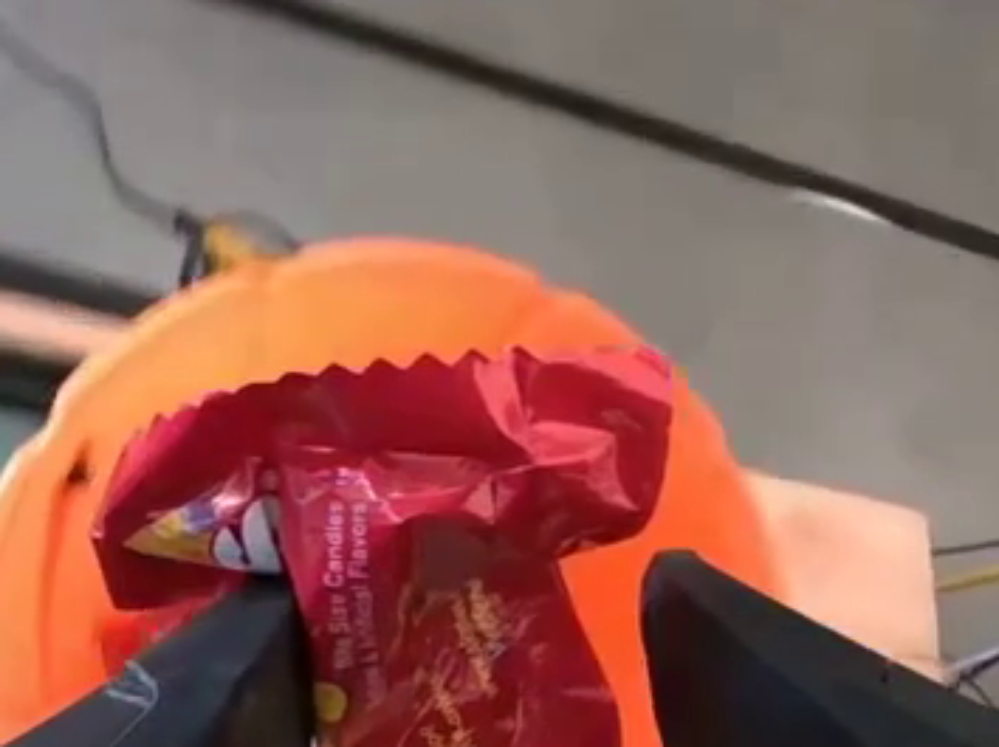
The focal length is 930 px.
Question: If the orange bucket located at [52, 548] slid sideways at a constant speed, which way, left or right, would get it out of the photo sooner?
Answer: left

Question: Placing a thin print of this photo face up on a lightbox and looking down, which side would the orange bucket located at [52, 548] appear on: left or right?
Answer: left

